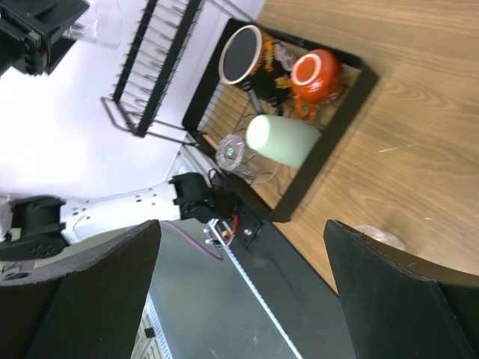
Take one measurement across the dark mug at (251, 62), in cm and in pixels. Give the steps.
Actual span ≈ 15.1 cm
Endpoints: (227, 41), (290, 96)
Span in pixels = √((290 − 227)² + (96 − 41)²) = 84 px
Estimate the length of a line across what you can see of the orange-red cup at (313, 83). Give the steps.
Actual span ≈ 7.6 cm
Endpoints: (292, 86), (341, 81)
Span in pixels = √((341 − 292)² + (86 − 81)²) = 49 px
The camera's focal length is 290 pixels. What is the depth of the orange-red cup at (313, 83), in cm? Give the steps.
Depth = focal length × actual span ÷ span in pixels = 290 × 7.6 ÷ 49 = 45.0 cm
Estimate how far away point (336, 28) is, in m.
0.53
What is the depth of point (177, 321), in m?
0.76
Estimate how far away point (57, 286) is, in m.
0.07
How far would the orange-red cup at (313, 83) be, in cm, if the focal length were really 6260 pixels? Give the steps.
Depth = focal length × actual span ÷ span in pixels = 6260 × 7.6 ÷ 49 = 970.9 cm
